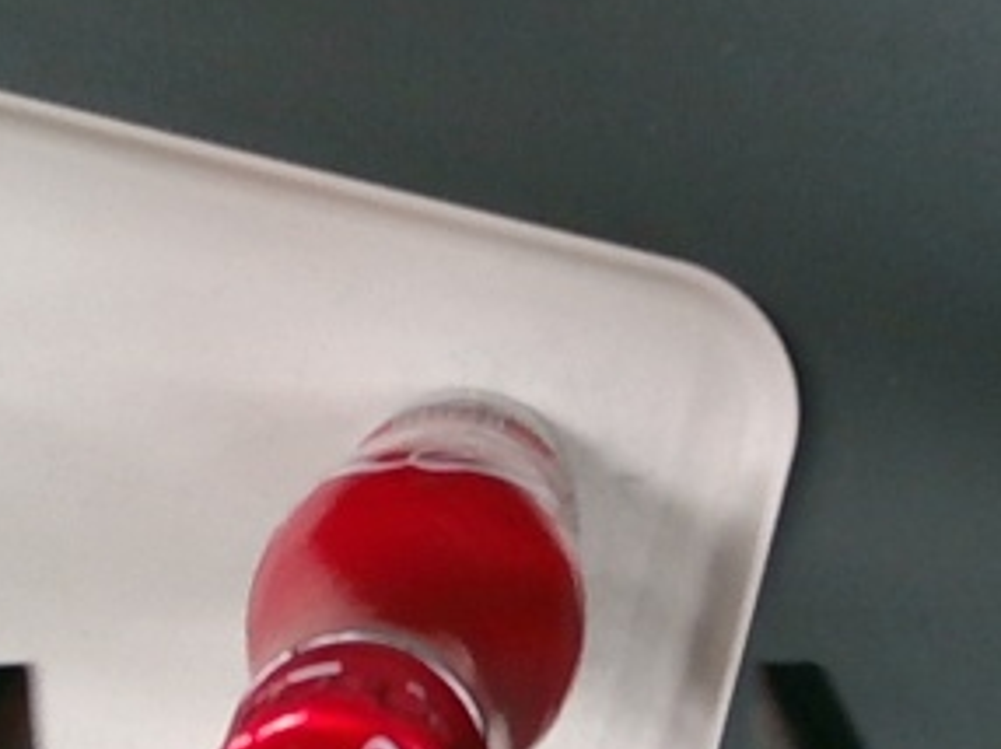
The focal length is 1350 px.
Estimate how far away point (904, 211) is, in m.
0.315
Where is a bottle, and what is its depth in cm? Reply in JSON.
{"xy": [365, 736], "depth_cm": 14.6}
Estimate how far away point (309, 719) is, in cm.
14.7
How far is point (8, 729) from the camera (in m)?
0.134
